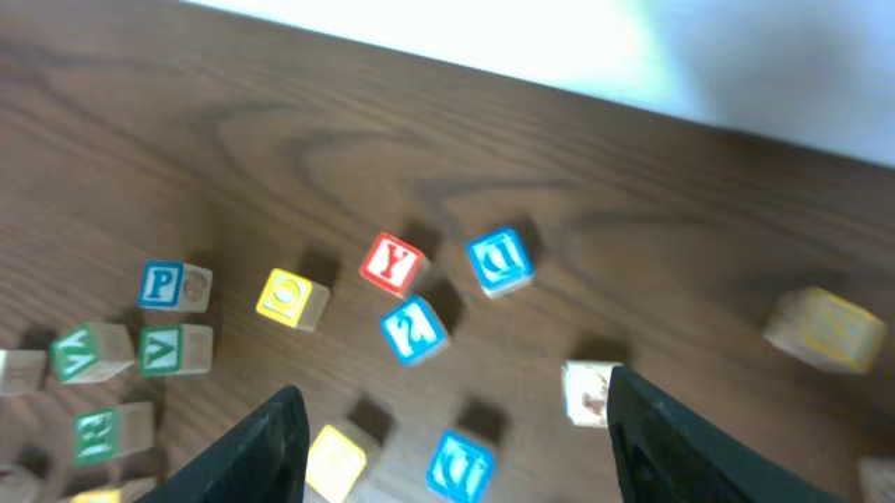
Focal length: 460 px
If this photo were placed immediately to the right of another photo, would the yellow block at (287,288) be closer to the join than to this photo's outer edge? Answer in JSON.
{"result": "yes"}
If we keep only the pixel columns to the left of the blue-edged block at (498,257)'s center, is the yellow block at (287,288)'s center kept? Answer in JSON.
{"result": "yes"}
